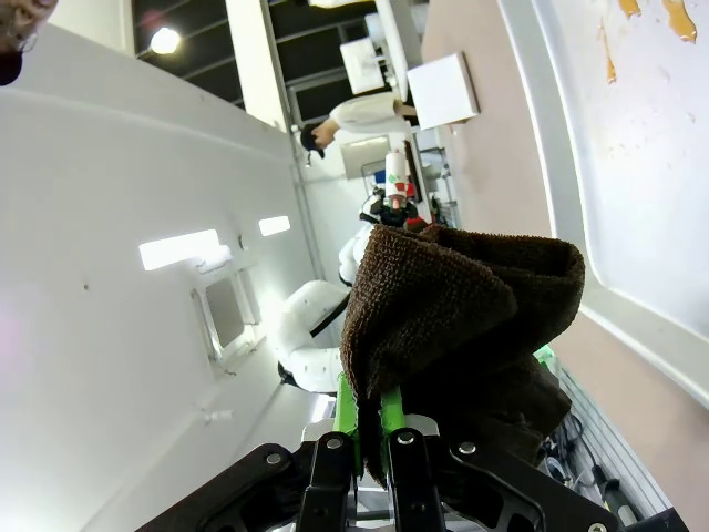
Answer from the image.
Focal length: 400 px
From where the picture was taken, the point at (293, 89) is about 598.7 cm away.
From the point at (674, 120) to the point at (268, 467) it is 23.5 cm.
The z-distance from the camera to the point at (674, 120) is 15.1 cm.
